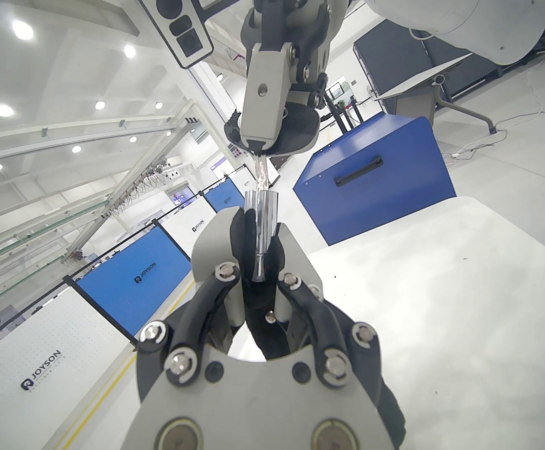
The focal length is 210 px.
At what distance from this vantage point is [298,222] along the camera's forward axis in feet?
9.069

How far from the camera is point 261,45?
104mm

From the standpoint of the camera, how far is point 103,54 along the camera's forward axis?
3123mm

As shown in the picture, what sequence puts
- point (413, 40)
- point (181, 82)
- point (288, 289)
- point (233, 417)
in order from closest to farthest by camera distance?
point (233, 417) → point (288, 289) → point (413, 40) → point (181, 82)

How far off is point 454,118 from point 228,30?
16.897ft

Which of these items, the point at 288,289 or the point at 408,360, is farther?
the point at 408,360

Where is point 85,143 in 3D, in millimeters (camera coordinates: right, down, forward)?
(-3866, -1869, 4276)

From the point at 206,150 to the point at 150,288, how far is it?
4.884 meters

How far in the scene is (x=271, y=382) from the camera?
5.6 centimetres

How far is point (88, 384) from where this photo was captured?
7.673 ft

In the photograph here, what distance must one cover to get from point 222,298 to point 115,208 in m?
6.952

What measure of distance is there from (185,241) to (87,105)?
329.5 cm

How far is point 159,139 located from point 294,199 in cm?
422.7

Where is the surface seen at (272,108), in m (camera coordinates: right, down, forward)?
(0.006, -0.063, 0.105)

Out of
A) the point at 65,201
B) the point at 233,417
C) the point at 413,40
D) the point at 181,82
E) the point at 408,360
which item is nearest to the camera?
the point at 233,417

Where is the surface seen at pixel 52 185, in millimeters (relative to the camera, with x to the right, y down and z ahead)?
(-4702, -967, 4290)

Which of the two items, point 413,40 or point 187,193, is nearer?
point 413,40

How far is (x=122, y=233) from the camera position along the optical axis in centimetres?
549.9

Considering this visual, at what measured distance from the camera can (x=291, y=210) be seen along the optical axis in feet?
11.251

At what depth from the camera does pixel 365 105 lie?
4.519m

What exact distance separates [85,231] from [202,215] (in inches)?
137.61

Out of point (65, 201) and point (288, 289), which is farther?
point (65, 201)

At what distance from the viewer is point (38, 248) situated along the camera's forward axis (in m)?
4.401
